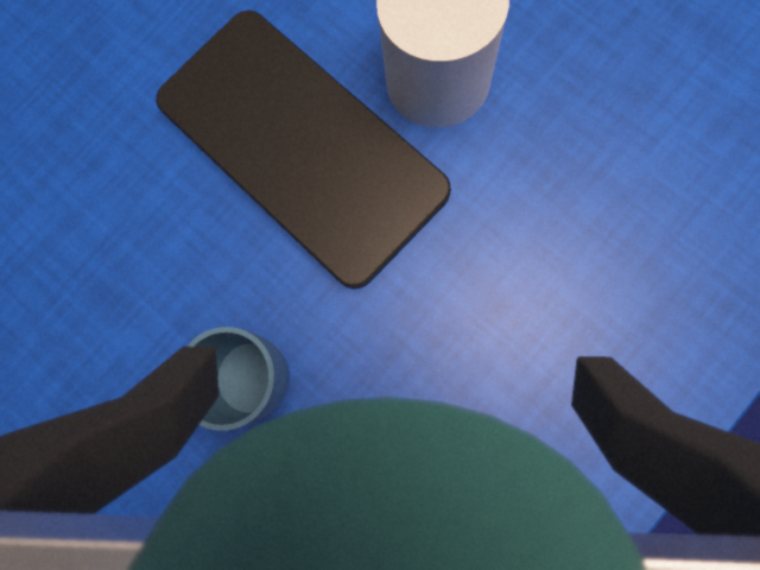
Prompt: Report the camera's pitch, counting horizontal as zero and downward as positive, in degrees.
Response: around 79 deg

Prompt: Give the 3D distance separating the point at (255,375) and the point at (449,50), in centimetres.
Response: around 17.7 cm

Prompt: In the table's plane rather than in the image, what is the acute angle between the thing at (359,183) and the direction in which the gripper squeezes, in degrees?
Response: around 42 deg

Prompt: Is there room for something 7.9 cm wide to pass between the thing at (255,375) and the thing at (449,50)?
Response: yes

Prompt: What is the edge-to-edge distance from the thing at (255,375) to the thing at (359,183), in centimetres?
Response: around 4.5 cm

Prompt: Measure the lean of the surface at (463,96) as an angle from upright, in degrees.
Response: around 0 deg

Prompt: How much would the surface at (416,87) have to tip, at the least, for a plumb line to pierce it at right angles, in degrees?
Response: around 90 deg

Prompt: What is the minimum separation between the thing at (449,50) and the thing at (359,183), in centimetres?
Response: around 1.1 cm

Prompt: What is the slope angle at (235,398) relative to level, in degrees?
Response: around 0 deg

